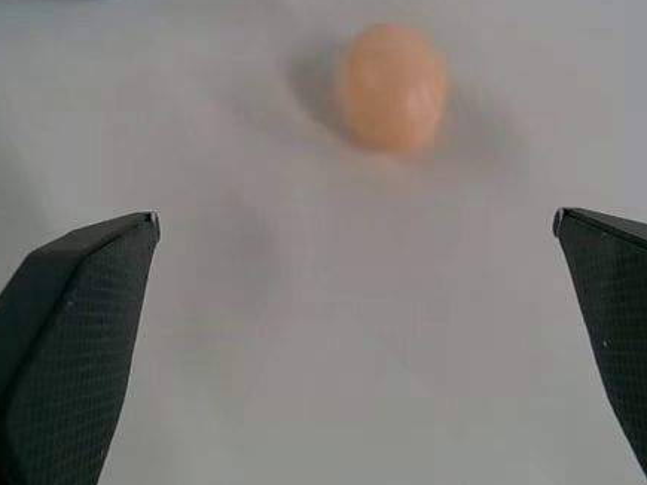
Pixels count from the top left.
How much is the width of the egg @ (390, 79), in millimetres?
40 mm
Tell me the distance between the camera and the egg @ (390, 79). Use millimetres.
206 mm
